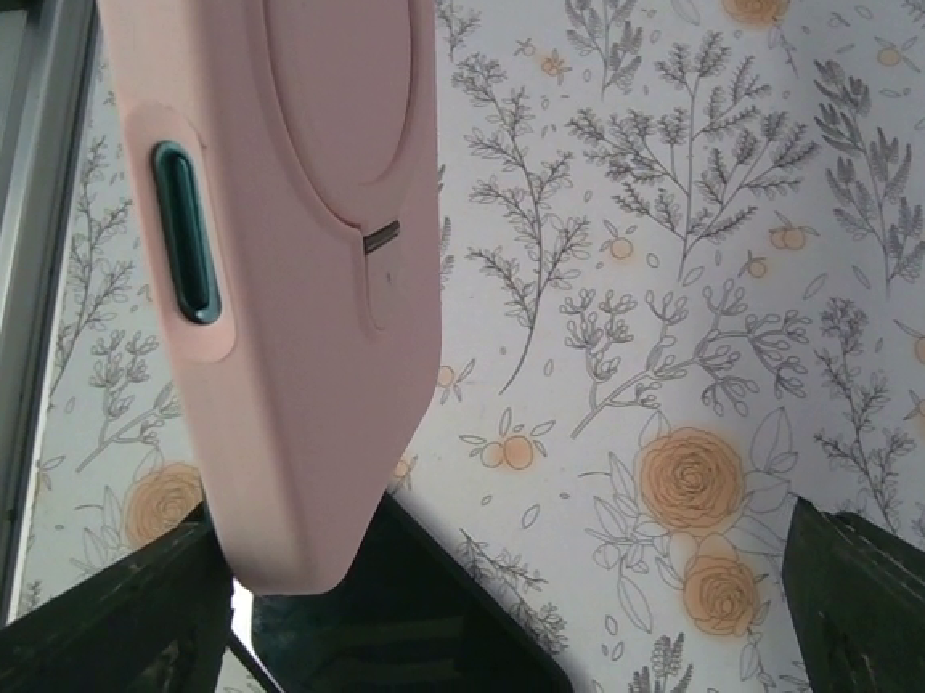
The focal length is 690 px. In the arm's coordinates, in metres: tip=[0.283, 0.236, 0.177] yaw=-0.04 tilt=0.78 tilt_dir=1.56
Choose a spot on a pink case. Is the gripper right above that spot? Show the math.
Pink case: pixel (267, 18)
Going straight down, the gripper lands at: (542, 555)
Offset right in the picture ≈ -0.025 m
Offset up in the picture ≈ 0.056 m
Picture right, in the arm's axes = (cos(yaw), sin(yaw)) = (cos(-0.04), sin(-0.04)) = (0.999, -0.040)
Picture up, in the arm's axes = (-sin(yaw), cos(yaw)) = (0.040, 0.999)
Move = offset right * picture right + offset up * picture up = -0.025 * (0.999, -0.040) + 0.056 * (0.040, 0.999) = (-0.023, 0.057) m
Target = tip + move = (0.283, 0.236) + (-0.023, 0.057) = (0.260, 0.293) m
Length of the move = sqrt((-0.023)^2 + 0.057^2) = 0.061 m
Lined up (within 0.02 m)? 0.061 >= 0.02, so no
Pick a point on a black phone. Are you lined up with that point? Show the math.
Black phone: pixel (408, 629)
Going straight down, the gripper lands at: (542, 555)
Offset right in the picture ≈ -0.048 m
Offset up in the picture ≈ -0.025 m
Picture right, in the arm's axes = (cos(yaw), sin(yaw)) = (cos(-0.04), sin(-0.04)) = (0.999, -0.040)
Picture up, in the arm's axes = (-sin(yaw), cos(yaw)) = (0.040, 0.999)
Move = offset right * picture right + offset up * picture up = -0.048 * (0.999, -0.040) + (-0.025) * (0.040, 0.999) = (-0.049, -0.023) m
Target = tip + move = (0.283, 0.236) + (-0.049, -0.023) = (0.234, 0.213) m
Length of the move = sqrt((-0.049)^2 + (-0.023)^2) = 0.054 m
Lined up (within 0.02 m)? 0.054 >= 0.02, so no
